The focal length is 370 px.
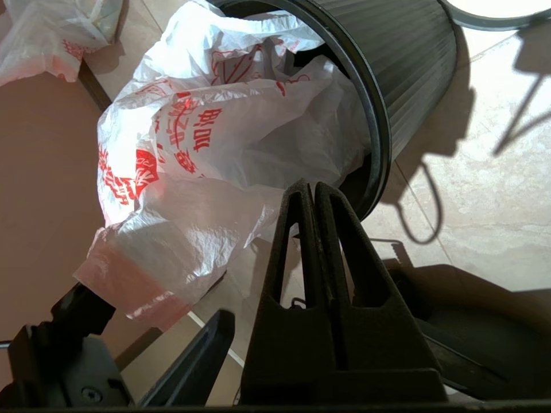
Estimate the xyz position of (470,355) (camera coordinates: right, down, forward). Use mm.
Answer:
(253, 194, 472)

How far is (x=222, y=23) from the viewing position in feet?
1.03

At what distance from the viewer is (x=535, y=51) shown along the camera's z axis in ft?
1.42

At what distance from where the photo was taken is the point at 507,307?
607mm

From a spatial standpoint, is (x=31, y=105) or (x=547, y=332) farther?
(x=31, y=105)

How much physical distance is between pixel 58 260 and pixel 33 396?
28.47 inches

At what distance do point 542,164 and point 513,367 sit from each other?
0.882ft

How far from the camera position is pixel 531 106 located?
18.09 inches

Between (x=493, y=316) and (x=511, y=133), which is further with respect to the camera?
(x=493, y=316)

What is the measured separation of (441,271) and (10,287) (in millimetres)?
815

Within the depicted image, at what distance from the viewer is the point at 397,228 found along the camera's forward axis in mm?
659

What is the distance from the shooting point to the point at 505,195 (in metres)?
0.53

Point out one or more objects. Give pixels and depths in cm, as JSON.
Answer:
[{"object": "black bin", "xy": [410, 69], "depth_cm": 33.9}]

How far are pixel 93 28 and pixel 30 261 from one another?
0.50m

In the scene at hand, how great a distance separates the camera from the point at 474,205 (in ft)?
1.83

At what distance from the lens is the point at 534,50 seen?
1.417 ft

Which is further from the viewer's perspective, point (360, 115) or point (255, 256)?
point (255, 256)

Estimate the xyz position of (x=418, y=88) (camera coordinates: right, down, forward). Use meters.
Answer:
(0.139, -0.116, 0.359)
